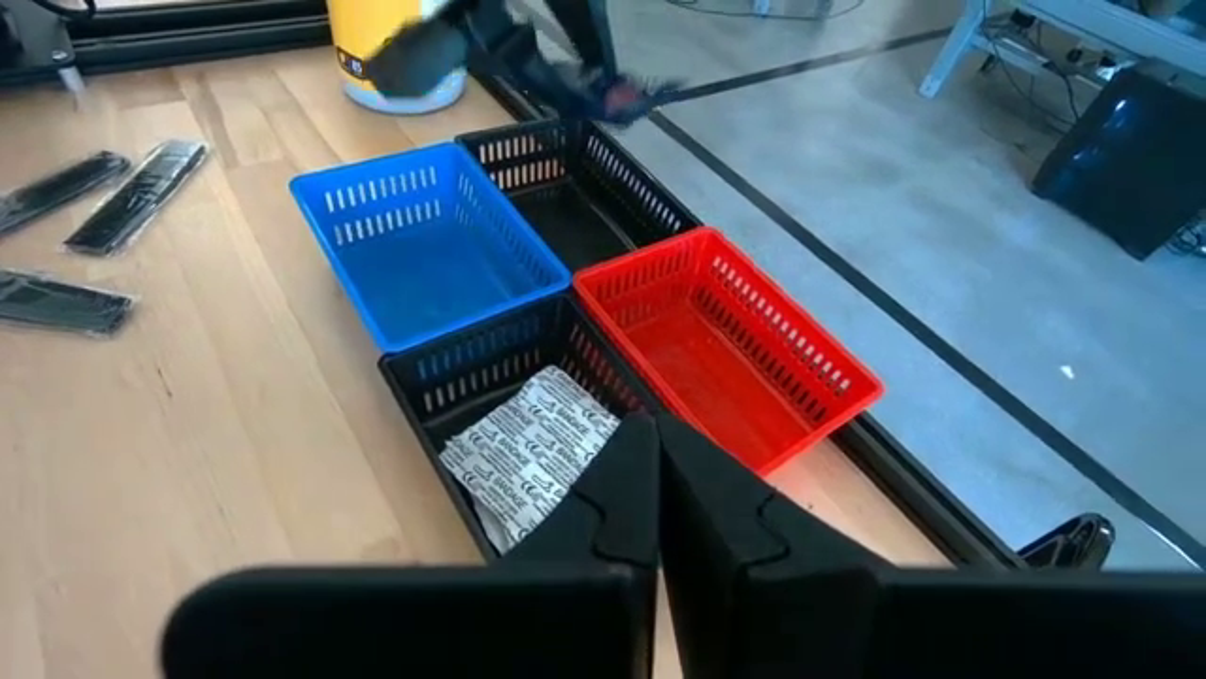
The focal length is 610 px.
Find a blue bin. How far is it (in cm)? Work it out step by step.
Location: (441, 261)
Edge pixels: (335, 269), (508, 203)
Size in pixels = √((508 − 335)² + (269 − 203)²) = 185 px
True size ≈ 12.4 cm
Distance from the camera = focal length × true size ÷ size in pixels = 610 × 12.4 ÷ 185 = 40.9 cm
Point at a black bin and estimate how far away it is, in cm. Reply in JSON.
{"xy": [449, 378], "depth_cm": 33.5}
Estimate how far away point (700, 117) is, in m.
2.282
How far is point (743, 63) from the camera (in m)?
2.647
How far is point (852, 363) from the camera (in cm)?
34.4
